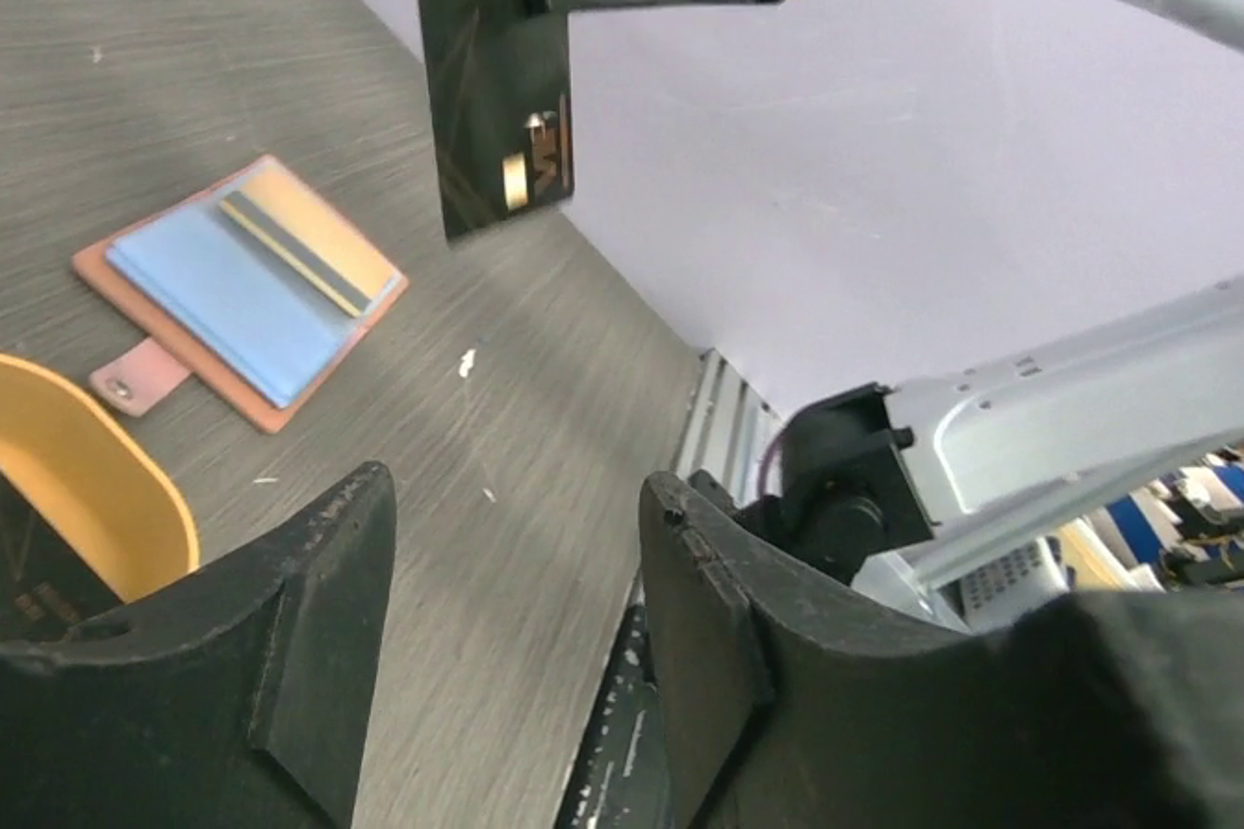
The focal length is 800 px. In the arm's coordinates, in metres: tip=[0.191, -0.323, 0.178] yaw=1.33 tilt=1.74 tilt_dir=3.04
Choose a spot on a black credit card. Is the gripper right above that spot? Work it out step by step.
Black credit card: at (497, 63)
Going straight down, the gripper lands at: (160, 802)
Offset right in the image ≈ -0.035 m (measured parallel to the ground, though from here the point appears right of the landing spot)
Offset up in the image ≈ 0.094 m
Image right, in the arm's axes = (cos(yaw), sin(yaw)) = (cos(1.33), sin(1.33)) = (0.238, 0.971)
Image up, in the arm's axes = (-sin(yaw), cos(yaw)) = (-0.971, 0.238)
Move = offset right × image right + offset up × image up = -0.035 × (0.238, 0.971) + 0.094 × (-0.971, 0.238) = (-0.100, -0.012) m
Target = tip + move = (0.191, -0.323) + (-0.100, -0.012) = (0.091, -0.335) m
Length of the move = √((-0.100)² + (-0.012)²) = 0.101 m
Lined up (within 0.02 m)? 0.101 ≥ 0.02, so no
